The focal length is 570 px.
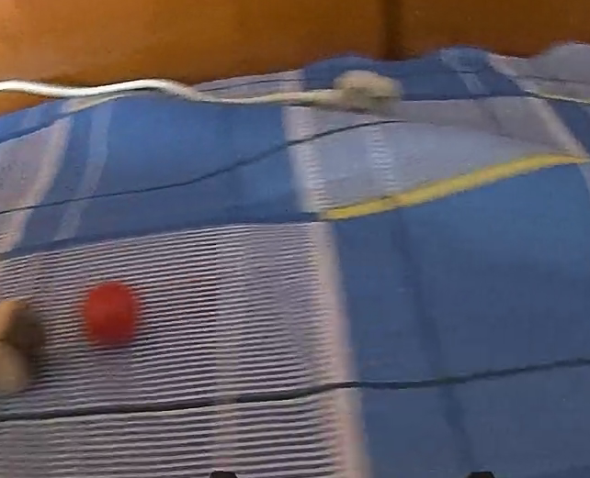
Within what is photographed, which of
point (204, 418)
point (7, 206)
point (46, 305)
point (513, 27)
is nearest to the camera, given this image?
point (204, 418)

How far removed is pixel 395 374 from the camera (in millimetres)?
186

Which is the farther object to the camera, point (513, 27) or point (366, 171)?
point (513, 27)

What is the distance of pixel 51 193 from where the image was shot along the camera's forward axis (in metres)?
0.323

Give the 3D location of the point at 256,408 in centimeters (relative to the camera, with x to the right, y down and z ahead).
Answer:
(-1.3, 5.6, 18.1)

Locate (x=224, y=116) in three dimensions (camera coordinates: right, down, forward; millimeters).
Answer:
(-41, -71, 320)

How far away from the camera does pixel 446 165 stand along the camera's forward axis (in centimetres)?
26.0

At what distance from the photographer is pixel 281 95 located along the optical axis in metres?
0.373

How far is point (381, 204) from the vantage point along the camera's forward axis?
26.7 cm

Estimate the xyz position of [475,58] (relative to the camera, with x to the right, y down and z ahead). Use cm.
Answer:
(14.5, -15.5, 43.7)

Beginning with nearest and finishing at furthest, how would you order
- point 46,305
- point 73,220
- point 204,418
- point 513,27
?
point 204,418 < point 46,305 < point 73,220 < point 513,27

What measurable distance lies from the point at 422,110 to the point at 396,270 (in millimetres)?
165

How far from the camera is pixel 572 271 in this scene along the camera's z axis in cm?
21.9

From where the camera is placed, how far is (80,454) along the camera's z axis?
0.172 meters

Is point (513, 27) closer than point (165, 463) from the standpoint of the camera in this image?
No

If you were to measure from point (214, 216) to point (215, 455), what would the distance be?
13.7 cm

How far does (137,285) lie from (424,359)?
0.422 feet

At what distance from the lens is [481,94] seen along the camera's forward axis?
14.86 inches

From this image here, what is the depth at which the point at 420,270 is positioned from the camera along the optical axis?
9.08 inches

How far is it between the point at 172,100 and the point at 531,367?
10.74 inches

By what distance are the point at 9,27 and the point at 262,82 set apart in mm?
229

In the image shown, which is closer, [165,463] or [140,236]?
[165,463]

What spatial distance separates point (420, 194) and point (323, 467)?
0.145m
